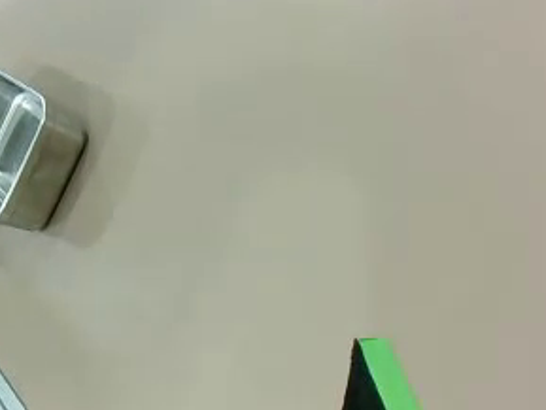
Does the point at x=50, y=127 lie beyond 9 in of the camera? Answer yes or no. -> Yes.
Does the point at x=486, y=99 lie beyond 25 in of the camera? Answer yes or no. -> No.
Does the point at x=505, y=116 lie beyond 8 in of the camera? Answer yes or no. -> Yes.
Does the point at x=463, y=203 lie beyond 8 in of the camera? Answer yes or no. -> Yes.
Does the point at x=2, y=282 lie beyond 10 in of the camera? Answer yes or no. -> Yes.
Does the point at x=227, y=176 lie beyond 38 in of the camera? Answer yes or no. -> No.
